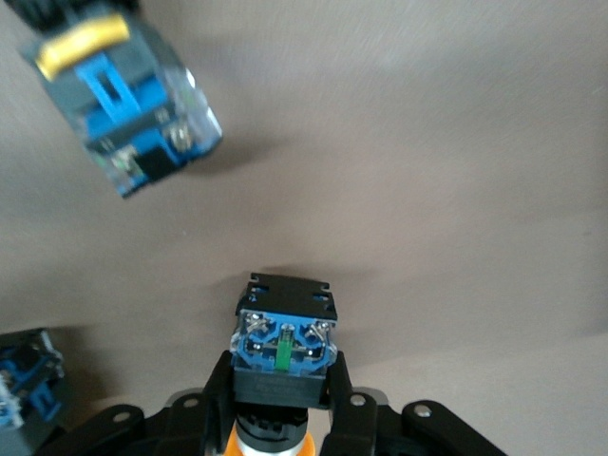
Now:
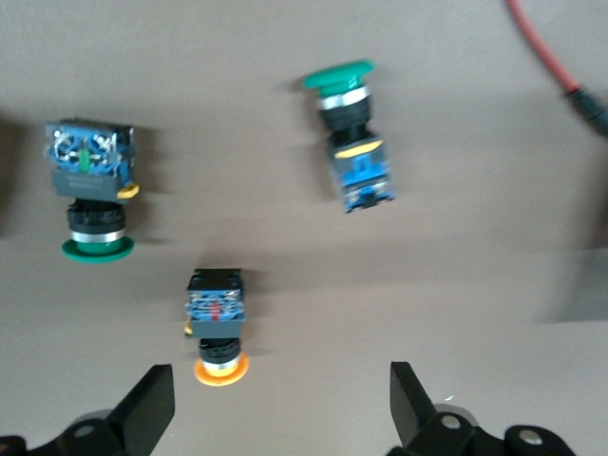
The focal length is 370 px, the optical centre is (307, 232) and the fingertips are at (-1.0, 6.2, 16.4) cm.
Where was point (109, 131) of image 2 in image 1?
out of view
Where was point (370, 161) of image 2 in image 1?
[121, 78]
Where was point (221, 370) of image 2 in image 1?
out of view
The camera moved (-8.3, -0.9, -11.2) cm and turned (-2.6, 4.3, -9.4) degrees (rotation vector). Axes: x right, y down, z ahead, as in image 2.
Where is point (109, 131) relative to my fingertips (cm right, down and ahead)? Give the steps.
Same point in image 1: out of view, so can't triangulate
Depth: about 19.3 cm
Right of the camera = (x - centre x) * depth / focal length = (109 - 307) * 19.3 / 370 = -10.3 cm
Down from the camera = (y - centre y) * depth / focal length = (131 - 232) * 19.3 / 370 = -5.3 cm
From the fingertips = (right, down, depth) - fingertips = (-10.3, -5.3, 19.3) - (-1.0, 6.2, 16.4) = (-9.3, -11.5, 2.9) cm
Would closing now pinch that exact spot? no
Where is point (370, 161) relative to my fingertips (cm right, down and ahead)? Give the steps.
Same point in image 1: (121, 78)
Lens distortion: small
Corrected for the turn = (121, 78) rotated by (2.6, -4.3, 9.4) degrees = (112, 19)
Parallax in x = 112 - 370 = -258 px
Pixels from centre = 112 - 307 = -195 px
Depth = (focal length * move right - pixels from centre * move ahead) / parallax = (370 * (-8.3) - (-195) * (-11.2)) / (-258) = (-3071 - 2184) / (-258) = -5255 / (-258) = 20.4 cm
Right of the camera = (x - centre x) * depth / focal length = (370 - 307) * 20.4 / 370 = 3.5 cm
Down from the camera = (y - centre y) * depth / focal length = (161 - 232) * 20.4 / 370 = -3.9 cm
From the fingertips = (right, down, depth) - fingertips = (3.5, -3.9, 20.4) - (-1.0, 6.2, 16.4) = (4.5, -10.1, 4.0) cm
Would closing now pinch that exact spot? no
